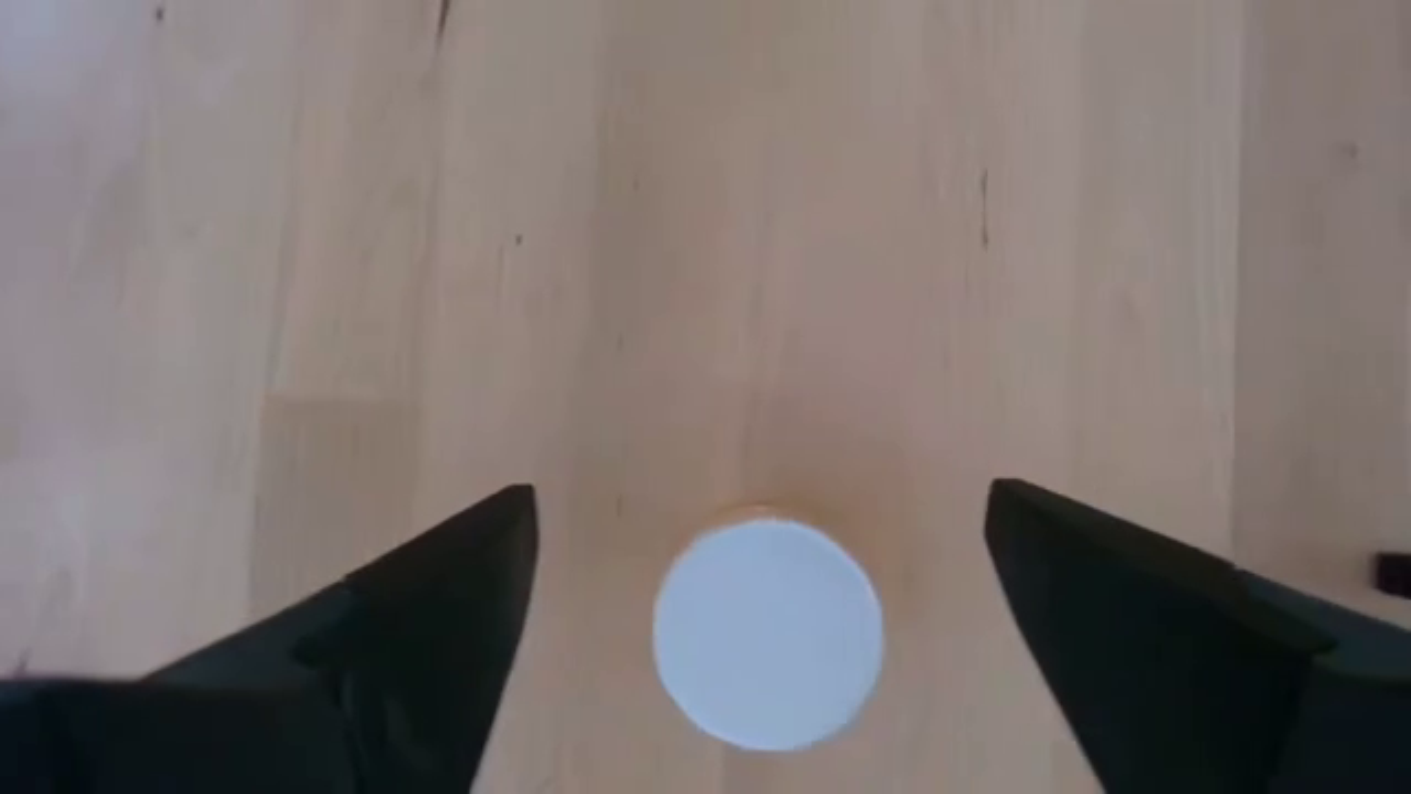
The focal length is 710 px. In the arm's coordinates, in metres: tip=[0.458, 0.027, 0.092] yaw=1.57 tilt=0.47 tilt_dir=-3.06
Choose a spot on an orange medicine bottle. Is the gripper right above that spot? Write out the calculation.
Orange medicine bottle: at (768, 629)
Spot straight below the gripper: (759, 493)
Gap right in the image: about 0.000 m
Gap up in the image: about -0.025 m
Image right, in the arm's axes = (cos(yaw), sin(yaw)) = (cos(1.57), sin(1.57)) = (0.001, 1.000)
Image up, in the arm's axes = (-sin(yaw), cos(yaw)) = (-1.000, 0.001)
Move = gap right * image right + gap up * image up = 0.000 * (0.001, 1.000) + (-0.025) * (-1.000, 0.001) = (0.025, 0.000) m
Target = tip + move = (0.458, 0.027) + (0.025, 0.000) = (0.483, 0.027) m
Length of the move = sqrt(0.025^2 + 0.000^2) = 0.025 m
Lined up (within 0.02 m)? 0.025 >= 0.02, so no
